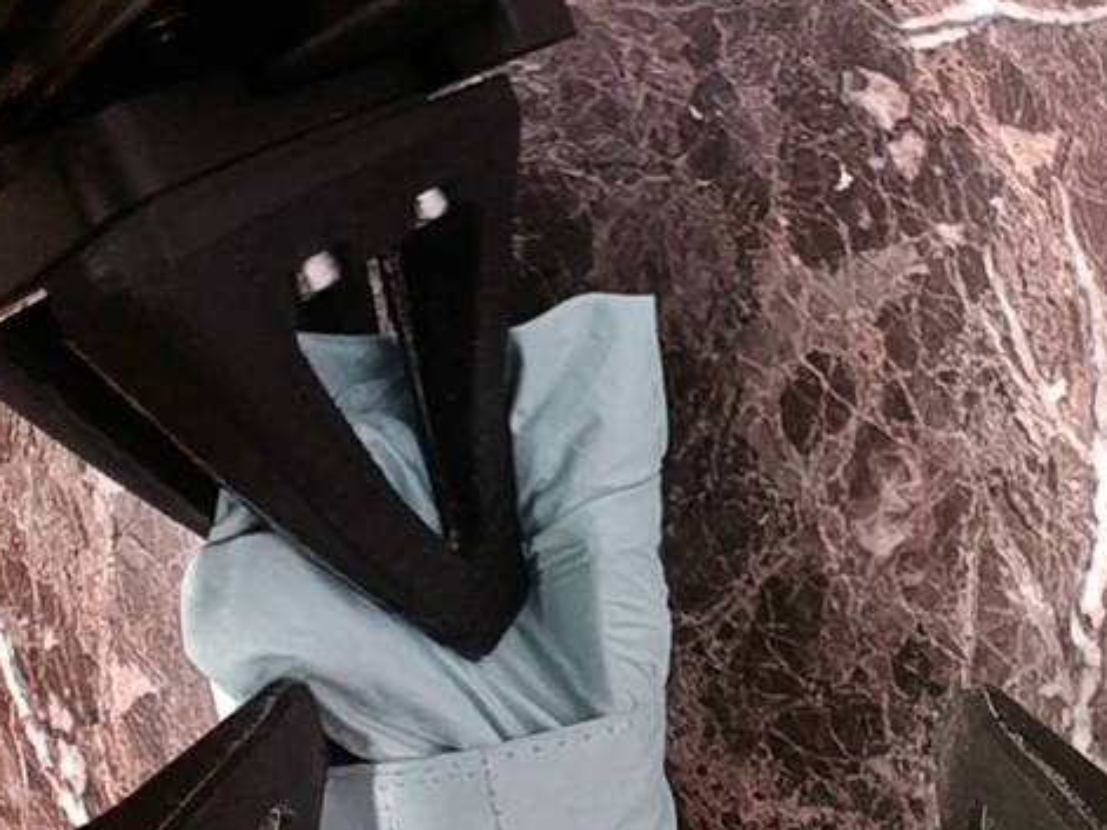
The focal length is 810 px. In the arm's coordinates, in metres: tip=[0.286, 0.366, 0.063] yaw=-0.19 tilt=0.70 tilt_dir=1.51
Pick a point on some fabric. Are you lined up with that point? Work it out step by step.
Fabric: pixel (515, 774)
Spot straight below the gripper: (638, 720)
Error right in the image ≈ -0.015 m
Error up in the image ≈ -0.005 m
Image right, in the arm's axes = (cos(yaw), sin(yaw)) = (cos(-0.19), sin(-0.19)) = (0.982, -0.189)
Image up, in the arm's axes = (-sin(yaw), cos(yaw)) = (0.189, 0.982)
Move = error right × image right + error up × image up = -0.015 × (0.982, -0.189) + (-0.005) × (0.189, 0.982) = (-0.016, -0.002) m
Target = tip + move = (0.286, 0.366) + (-0.016, -0.002) = (0.270, 0.364) m
Length of the move = √((-0.016)² + (-0.002)²) = 0.016 m
Lined up (within 0.02 m)? 0.016 < 0.02, so yes
